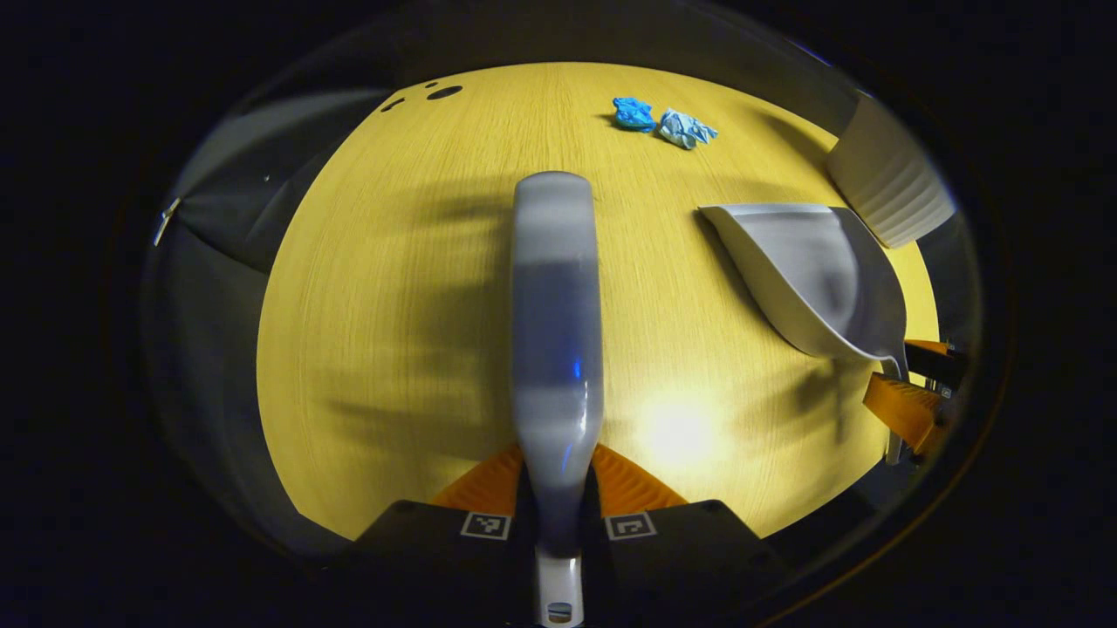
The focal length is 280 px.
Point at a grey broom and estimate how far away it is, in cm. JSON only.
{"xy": [556, 331], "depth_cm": 10.9}
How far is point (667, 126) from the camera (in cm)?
18.3
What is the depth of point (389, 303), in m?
0.17
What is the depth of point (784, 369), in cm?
15.0
